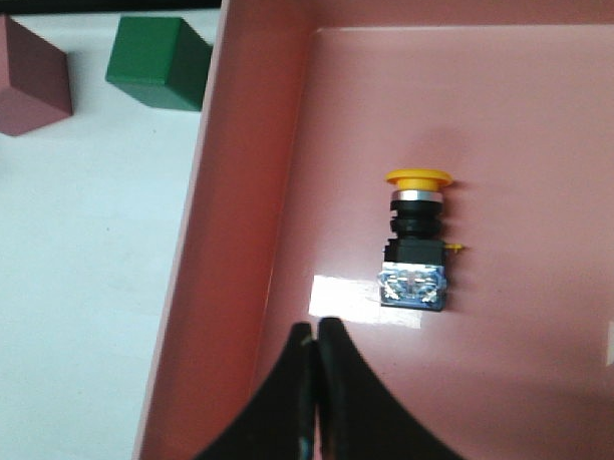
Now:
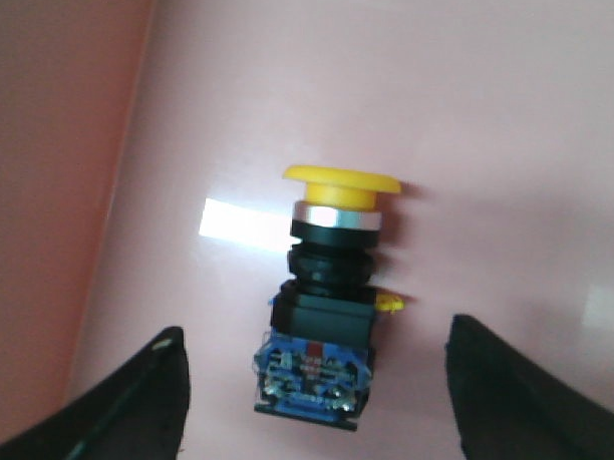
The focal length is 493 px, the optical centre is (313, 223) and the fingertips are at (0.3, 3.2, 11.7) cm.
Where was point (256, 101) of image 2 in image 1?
[361, 147]
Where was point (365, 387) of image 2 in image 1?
[443, 288]
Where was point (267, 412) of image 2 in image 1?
[388, 306]
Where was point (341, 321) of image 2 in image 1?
[425, 251]
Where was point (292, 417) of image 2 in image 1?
[403, 307]
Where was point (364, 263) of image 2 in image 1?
[435, 220]
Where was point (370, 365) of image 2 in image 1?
[445, 276]
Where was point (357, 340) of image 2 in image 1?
[436, 261]
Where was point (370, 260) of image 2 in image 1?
[439, 220]
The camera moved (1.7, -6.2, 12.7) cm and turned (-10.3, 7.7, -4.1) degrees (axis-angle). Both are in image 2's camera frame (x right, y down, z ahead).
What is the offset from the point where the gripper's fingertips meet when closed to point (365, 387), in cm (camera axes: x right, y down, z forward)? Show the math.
In image 1: (443, 288)
Lens distortion: small
With the camera's turn undone = (443, 288) rotated by (10.3, -7.7, 4.1) degrees = (372, 205)
Disparity in y = 205 − 387 = -182 px
Pixels from centre = 205 − 223 = -18 px
Depth = (focal length × move down − pixels from centre × move ahead) / disparity = (493 × (-6.2) − (-18) × 12.7) / (-182) = (-3056.6 − (-228.6)) / (-182) = -2828 / (-182) = 15.5 cm
Right of the camera = (x − centre x) × depth / focal length = (365 − 313) × 15.5 / 493 = 1.6 cm
Down from the camera = (y − centre y) × depth / focal length = (387 − 223) × 15.5 / 493 = 5.2 cm
From the fingertips = (right, down, depth) − fingertips = (1.6, 5.2, 15.5) − (0.3, 3.2, 11.7) = (1.3, 2.0, 3.8) cm
Would closing now pinch that exact spot? no
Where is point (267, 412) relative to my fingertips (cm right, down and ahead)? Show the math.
In image 1: (388, 306)
Lens distortion: small
With the camera's turn undone = (388, 306) rotated by (10.3, -7.7, 4.1) degrees = (318, 219)
Disparity in y = 219 − 412 = -193 px
Pixels from centre = 219 − 223 = -4 px
Depth = (focal length × move down − pixels from centre × move ahead) / disparity = (493 × (-6.2) − (-4) × 12.7) / (-193) = (-3056.6 − (-50.8)) / (-193) = -3005.8 / (-193) = 15.6 cm
Right of the camera = (x − centre x) × depth / focal length = (267 − 313) × 15.6 / 493 = -1.5 cm
Down from the camera = (y − centre y) × depth / focal length = (412 − 223) × 15.6 / 493 = 6.0 cm
From the fingertips = (right, down, depth) − fingertips = (-1.5, 6.0, 15.6) − (0.3, 3.2, 11.7) = (-1.8, 2.8, 3.9) cm
Would closing now pinch that exact spot? no
